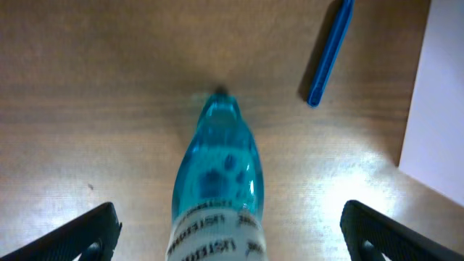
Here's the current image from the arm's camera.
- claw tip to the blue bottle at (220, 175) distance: 2cm
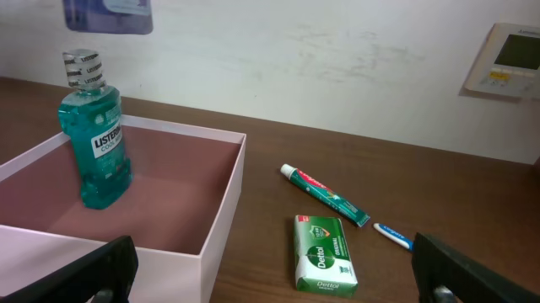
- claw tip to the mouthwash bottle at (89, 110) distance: 26cm
